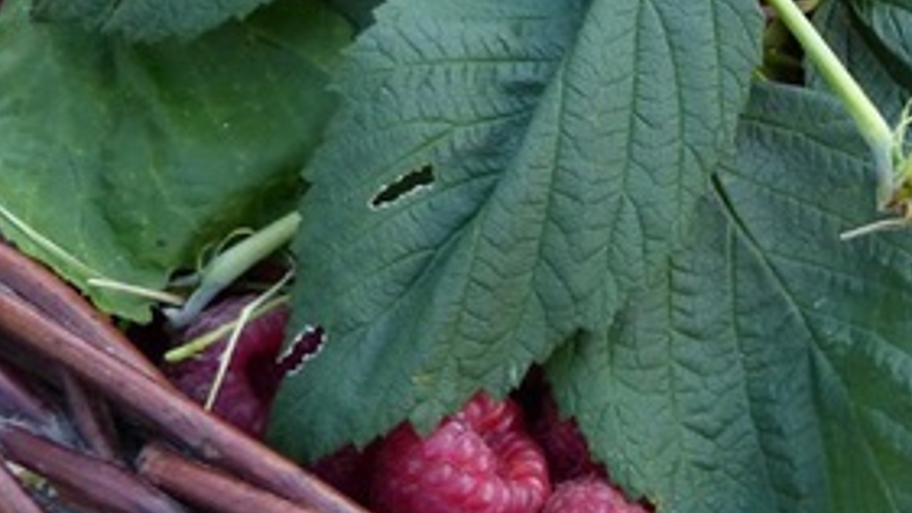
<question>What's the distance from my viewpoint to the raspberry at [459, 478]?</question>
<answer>Its depth is about 16in.</answer>
